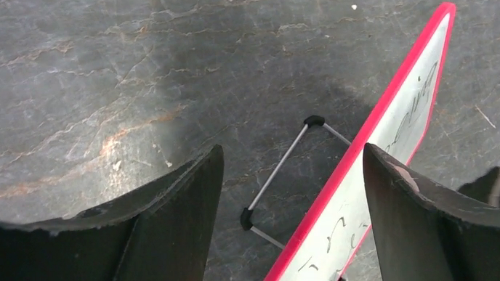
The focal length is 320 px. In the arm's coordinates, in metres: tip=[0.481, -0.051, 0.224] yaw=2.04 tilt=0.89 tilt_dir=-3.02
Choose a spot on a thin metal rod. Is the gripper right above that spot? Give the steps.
Thin metal rod: at (276, 169)
Where the gripper would land: (218, 116)
Gap right in the image ≈ 0.066 m
Gap up in the image ≈ -0.066 m
Image right, in the arm's axes = (cos(yaw), sin(yaw)) = (cos(2.04), sin(2.04)) = (-0.452, 0.892)
Image up, in the arm's axes = (-sin(yaw), cos(yaw)) = (-0.892, -0.452)
Move = gap right × image right + gap up × image up = 0.066 × (-0.452, 0.892) + (-0.066) × (-0.892, -0.452) = (0.029, 0.089) m
Goal = tip + move = (0.481, -0.051) + (0.029, 0.089) = (0.510, 0.038) m
Length of the move = √(0.029² + 0.089²) = 0.094 m
Lined up (within 0.02 m)? 0.094 ≥ 0.02, so no
